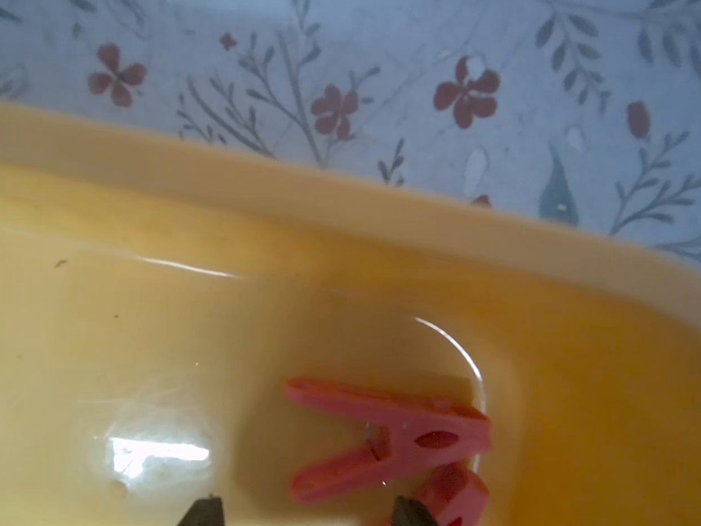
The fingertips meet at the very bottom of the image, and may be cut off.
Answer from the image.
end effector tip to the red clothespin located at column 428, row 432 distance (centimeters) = 3.8
